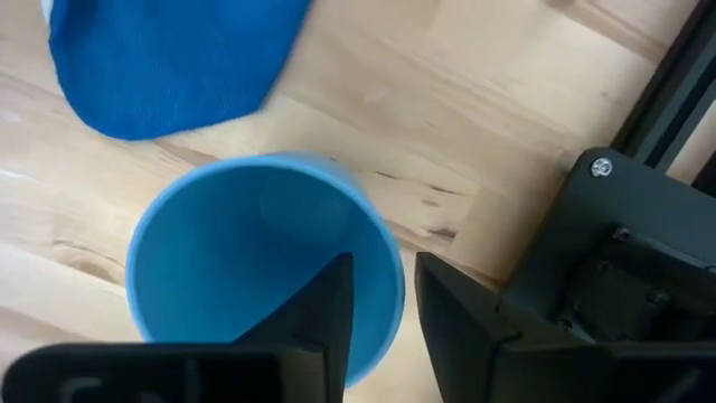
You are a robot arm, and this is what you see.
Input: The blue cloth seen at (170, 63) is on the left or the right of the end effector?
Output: left
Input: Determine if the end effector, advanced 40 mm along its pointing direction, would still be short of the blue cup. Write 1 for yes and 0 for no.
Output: 1
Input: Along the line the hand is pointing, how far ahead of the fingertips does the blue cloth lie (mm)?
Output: 88
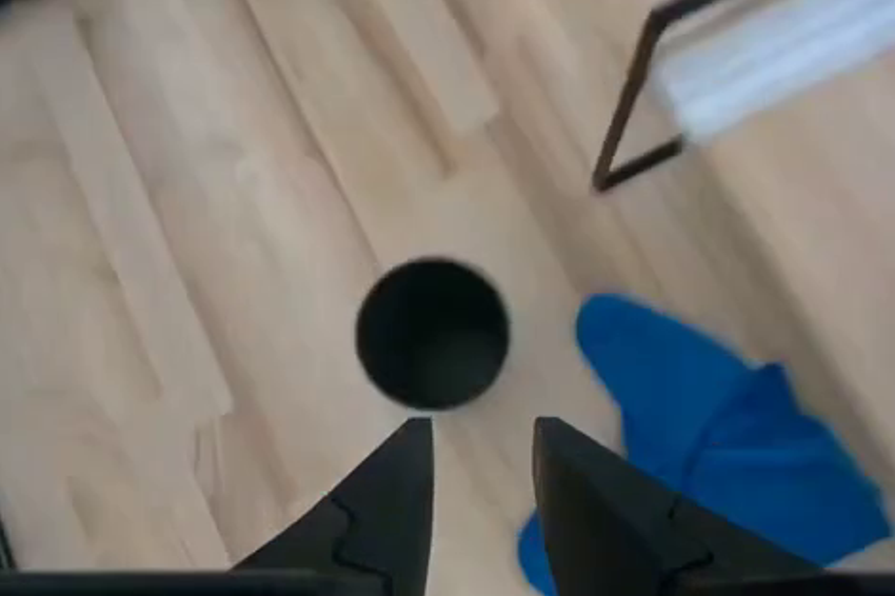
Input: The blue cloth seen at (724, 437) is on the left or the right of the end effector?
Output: right
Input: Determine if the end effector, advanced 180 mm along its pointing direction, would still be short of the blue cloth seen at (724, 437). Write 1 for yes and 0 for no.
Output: 1
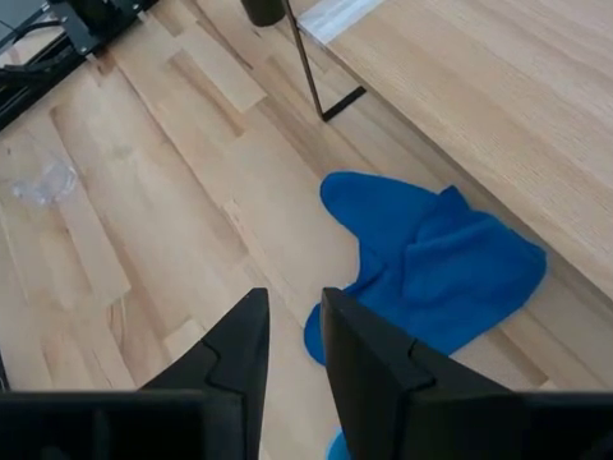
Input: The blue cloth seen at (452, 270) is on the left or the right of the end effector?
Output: right
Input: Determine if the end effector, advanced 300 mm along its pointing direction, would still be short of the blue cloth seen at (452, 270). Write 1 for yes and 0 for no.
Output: 0
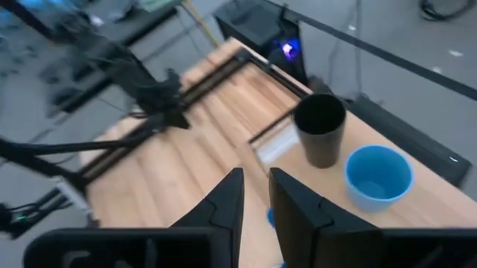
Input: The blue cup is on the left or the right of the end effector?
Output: right
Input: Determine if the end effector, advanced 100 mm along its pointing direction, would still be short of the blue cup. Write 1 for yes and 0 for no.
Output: 1
